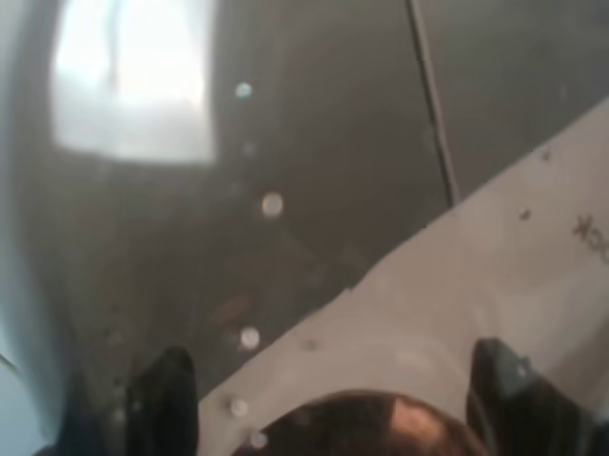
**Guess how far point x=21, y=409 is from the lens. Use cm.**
About 42.9 cm

